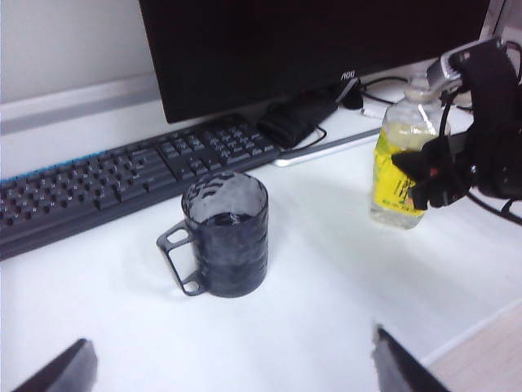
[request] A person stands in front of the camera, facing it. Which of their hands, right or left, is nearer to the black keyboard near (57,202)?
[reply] right
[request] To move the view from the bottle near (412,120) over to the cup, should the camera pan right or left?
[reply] left
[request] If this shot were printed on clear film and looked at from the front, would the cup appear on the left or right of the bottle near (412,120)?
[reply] left
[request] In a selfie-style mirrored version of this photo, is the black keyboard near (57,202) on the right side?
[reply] yes
